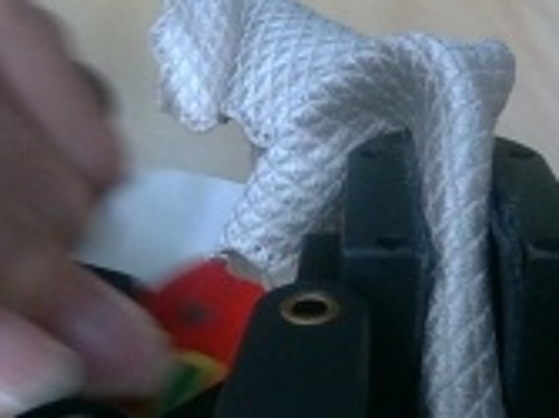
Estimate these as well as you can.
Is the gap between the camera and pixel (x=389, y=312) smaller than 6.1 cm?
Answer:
No.
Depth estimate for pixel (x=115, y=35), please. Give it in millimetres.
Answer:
314 mm.
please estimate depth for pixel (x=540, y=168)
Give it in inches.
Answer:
3.6 in.
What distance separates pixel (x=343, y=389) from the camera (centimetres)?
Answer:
6.1 cm.
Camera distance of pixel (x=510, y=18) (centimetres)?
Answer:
29.0 cm.
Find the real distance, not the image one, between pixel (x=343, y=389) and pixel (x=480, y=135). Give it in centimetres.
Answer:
4.3 cm.
